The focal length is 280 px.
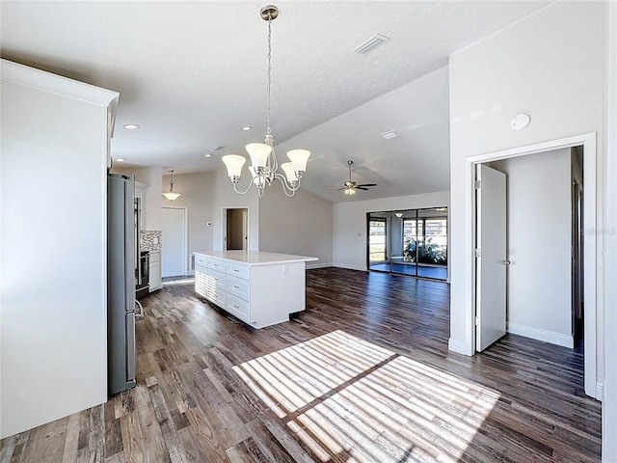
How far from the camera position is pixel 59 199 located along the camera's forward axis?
199 centimetres

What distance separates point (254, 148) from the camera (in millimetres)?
2465

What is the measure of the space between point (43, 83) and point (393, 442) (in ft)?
10.9

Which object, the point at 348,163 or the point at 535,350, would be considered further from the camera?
the point at 348,163

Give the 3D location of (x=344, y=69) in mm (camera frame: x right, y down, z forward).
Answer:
(387, -1729, 3004)

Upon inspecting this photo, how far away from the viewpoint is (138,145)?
4961 mm

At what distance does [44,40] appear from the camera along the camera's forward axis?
2146 mm

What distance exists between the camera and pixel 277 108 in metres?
3.87

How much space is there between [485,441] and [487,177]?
247 centimetres

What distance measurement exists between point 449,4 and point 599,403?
3.24m

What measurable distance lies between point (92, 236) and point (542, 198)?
458 centimetres

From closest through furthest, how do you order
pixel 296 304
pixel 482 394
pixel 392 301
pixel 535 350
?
pixel 482 394 < pixel 535 350 < pixel 296 304 < pixel 392 301

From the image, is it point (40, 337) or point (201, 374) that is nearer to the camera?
point (40, 337)

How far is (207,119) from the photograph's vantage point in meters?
3.97

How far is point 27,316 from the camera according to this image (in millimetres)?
1890

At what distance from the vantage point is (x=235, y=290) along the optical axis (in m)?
4.09

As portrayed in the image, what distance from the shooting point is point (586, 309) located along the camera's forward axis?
2.28 meters

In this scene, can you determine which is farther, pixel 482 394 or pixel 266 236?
pixel 266 236

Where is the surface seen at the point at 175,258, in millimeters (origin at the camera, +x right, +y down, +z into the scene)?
(-3861, 800, 8172)

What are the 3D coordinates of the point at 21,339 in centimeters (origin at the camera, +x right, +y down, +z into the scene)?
(-191, 72, 187)

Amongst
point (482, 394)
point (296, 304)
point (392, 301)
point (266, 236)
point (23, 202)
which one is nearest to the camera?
point (23, 202)

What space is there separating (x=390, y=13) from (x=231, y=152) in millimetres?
4404

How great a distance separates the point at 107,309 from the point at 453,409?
2.78m
